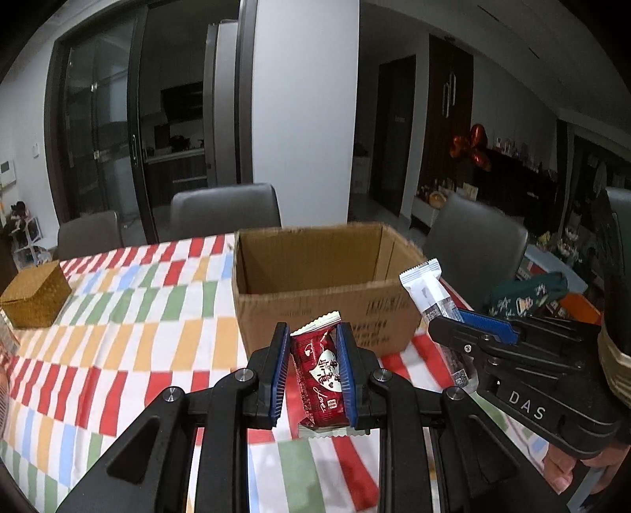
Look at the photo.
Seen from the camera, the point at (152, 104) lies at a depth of 87 in.
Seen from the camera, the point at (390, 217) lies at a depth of 111 in.
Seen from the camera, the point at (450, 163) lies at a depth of 86 in.
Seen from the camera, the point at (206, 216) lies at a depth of 28 in.
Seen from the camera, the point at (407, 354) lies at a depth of 13 in.
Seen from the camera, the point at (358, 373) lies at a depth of 3 in.
